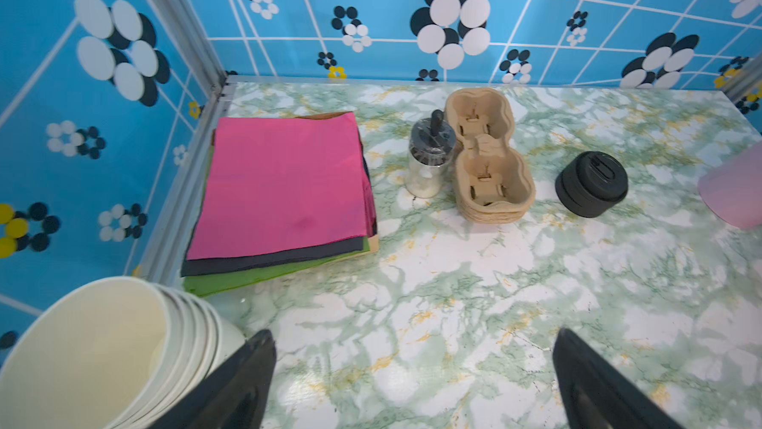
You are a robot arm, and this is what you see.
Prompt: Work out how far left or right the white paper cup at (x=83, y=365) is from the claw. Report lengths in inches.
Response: 9.2in left.

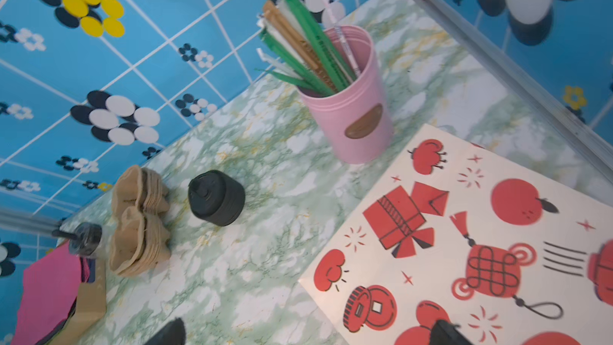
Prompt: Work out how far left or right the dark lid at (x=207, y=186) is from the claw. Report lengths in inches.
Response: 6.7in left.

